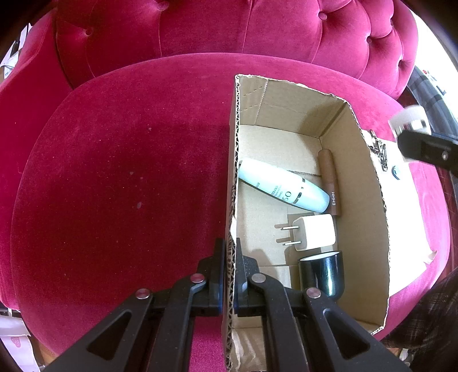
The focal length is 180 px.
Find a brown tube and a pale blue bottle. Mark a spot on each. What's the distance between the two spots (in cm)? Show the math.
Brown tube: pixel (329, 180), depth ≈ 14.7 cm
Pale blue bottle: pixel (283, 189), depth ≈ 13.7 cm
Gap across the image ≈ 5.3 cm
Depth gap = 14.7 − 13.7 = 1.0 cm
Straight-line distance = √(gap across the image² + depth gap²) = √(5.3² + 1.0²) = 5.4 cm
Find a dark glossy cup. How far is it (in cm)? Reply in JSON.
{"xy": [323, 275], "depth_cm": 10.3}
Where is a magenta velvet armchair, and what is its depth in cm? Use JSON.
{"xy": [120, 183], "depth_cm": 15.0}
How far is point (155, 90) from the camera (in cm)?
20.2
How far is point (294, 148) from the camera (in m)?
0.168
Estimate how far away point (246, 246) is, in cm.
13.8
